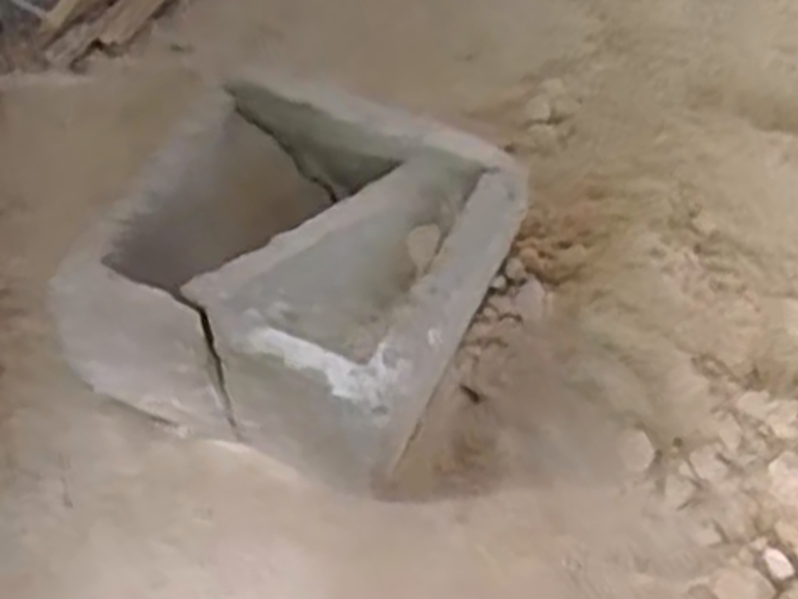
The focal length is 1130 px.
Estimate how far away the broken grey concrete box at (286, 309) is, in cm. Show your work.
Opposite edges: (87, 231), (434, 390)
Actual span ≈ 22.2 cm
Span in pixels = √((434 - 87)² + (390 - 231)²) = 382 px
Distance = focal length × actual span / span in pixels = 1130 × 22.2 / 382 = 65.7 cm
